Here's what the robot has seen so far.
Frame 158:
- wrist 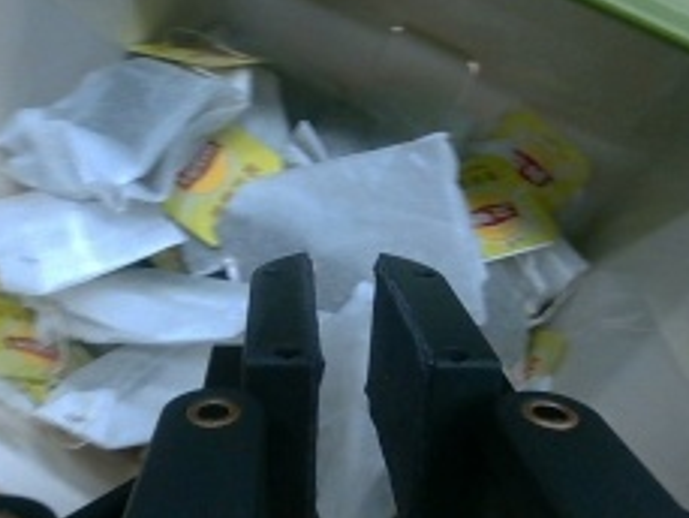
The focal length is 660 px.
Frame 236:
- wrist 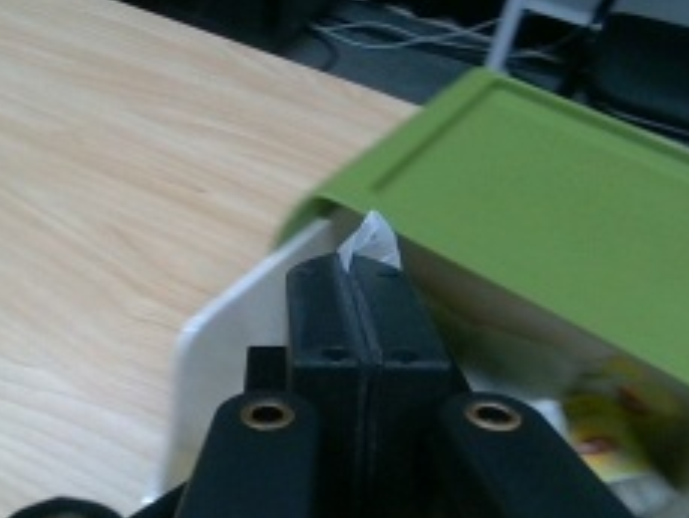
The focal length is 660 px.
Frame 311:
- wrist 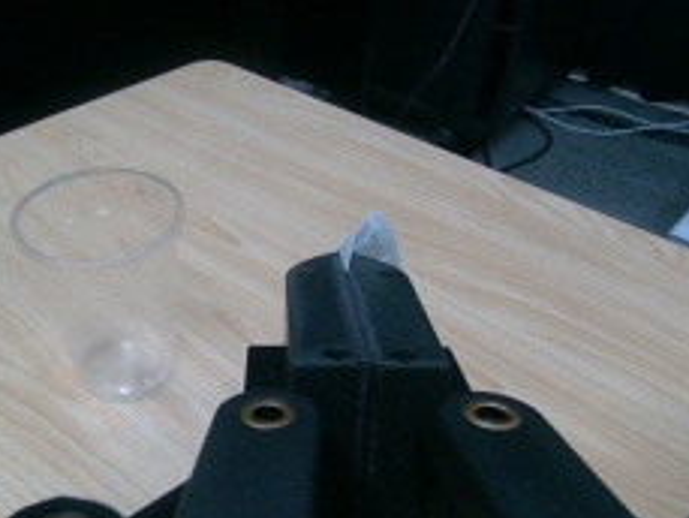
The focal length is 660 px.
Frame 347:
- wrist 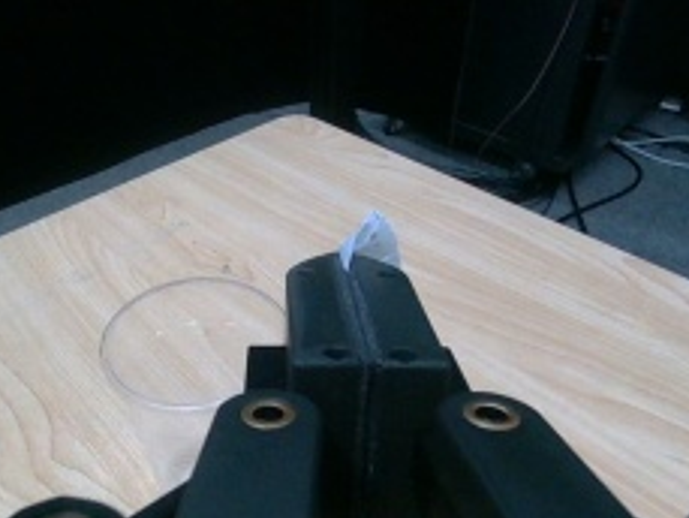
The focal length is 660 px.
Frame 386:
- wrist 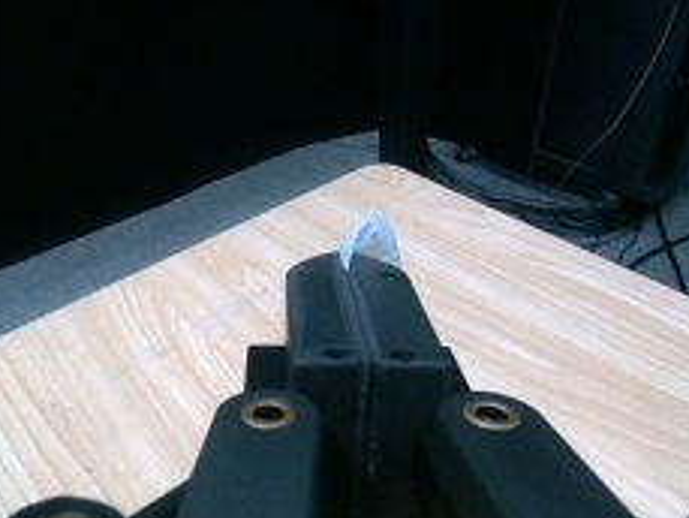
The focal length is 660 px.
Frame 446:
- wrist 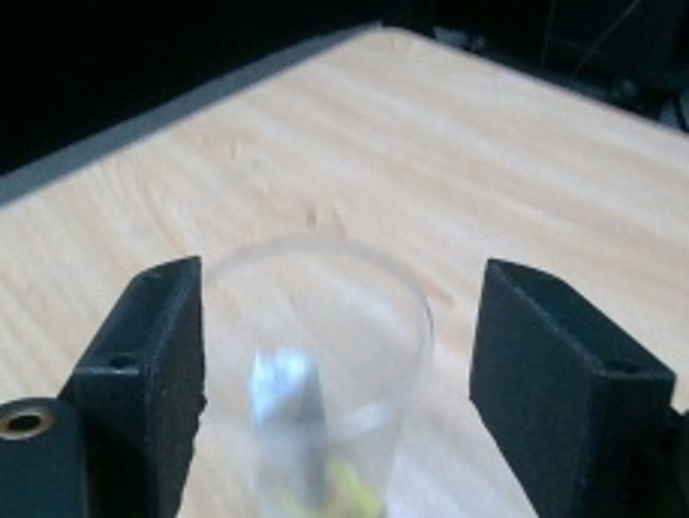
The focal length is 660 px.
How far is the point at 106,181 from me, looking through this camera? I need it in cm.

38.8 cm

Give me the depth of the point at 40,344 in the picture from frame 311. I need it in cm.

32.3 cm

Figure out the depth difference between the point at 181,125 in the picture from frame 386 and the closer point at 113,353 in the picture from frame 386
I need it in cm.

106.4 cm

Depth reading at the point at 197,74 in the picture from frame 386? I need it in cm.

142.8 cm

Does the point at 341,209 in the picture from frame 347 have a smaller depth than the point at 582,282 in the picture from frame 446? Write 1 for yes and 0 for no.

0

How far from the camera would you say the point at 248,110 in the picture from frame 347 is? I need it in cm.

176.7 cm

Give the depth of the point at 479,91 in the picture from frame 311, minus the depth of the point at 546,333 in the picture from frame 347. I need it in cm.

124.6 cm

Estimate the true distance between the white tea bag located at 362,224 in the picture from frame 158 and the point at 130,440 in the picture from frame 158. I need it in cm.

6.6 cm

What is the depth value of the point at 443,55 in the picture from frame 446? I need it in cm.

49.2 cm

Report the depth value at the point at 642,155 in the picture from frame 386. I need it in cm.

147.9 cm

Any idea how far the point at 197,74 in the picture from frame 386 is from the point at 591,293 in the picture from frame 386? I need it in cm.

118.8 cm

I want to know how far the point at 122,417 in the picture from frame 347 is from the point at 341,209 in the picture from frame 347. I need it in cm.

23.2 cm

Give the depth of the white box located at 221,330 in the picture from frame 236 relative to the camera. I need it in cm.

16.9 cm

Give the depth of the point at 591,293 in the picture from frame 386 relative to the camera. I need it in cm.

43.2 cm

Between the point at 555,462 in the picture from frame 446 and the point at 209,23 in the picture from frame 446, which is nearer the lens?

the point at 555,462 in the picture from frame 446

